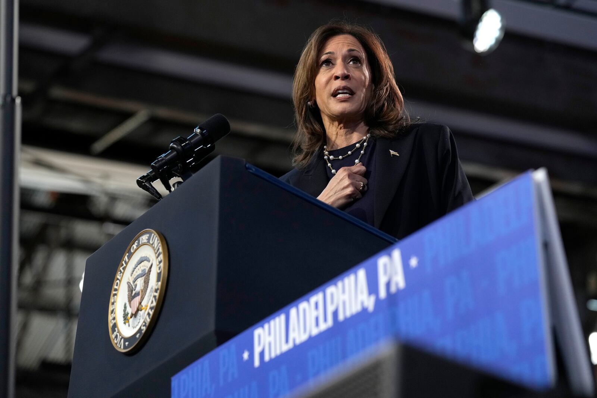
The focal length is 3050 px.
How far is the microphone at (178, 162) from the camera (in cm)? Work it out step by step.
Opposite edges: (222, 114), (149, 193)
Real size parallel to the image plane ≈ 20.5 cm
Size in pixels = sqrt((222 - 149)^2 + (193 - 114)^2) = 108 px
Depth = focal length * real size / size in pixels = 3050 * 20.5 / 108 = 578.9 cm
